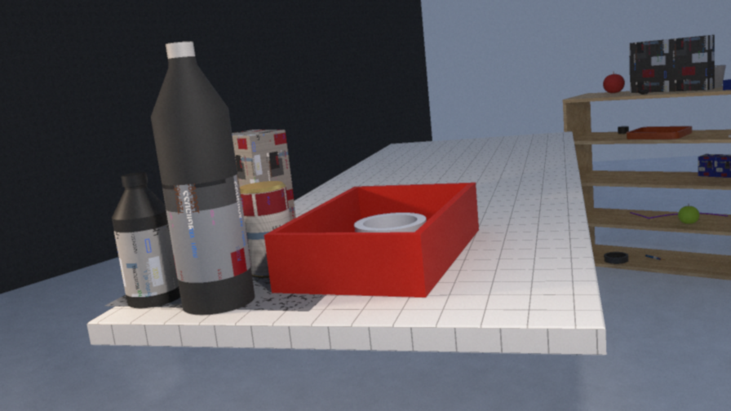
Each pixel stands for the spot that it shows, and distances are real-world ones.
Q: how far away is the point at 411,291 from the point at 25,377
A: roughly 192.3 cm
Q: How far is it from the bottle at 201,189 over to the point at 143,185?
A: roughly 11.6 cm
Q: Depth-wise, the point at 685,292 or the point at 411,291: which comes first?
A: the point at 411,291
Q: How far away from the viewer does the bottle at 201,189 sit?
A: roughly 75.8 cm
Q: Looking at this photo, what's the depth of the point at 224,236?
A: roughly 77.7 cm
Q: What's the distance from my viewpoint to the point at 705,330?
A: roughly 204.5 cm
Q: Need the farther of the point at 25,377 and the point at 168,264 from the camera.
A: the point at 25,377
Q: Determine whether the point at 143,185 is located at a distance greater than 120 cm from the camera.
A: no
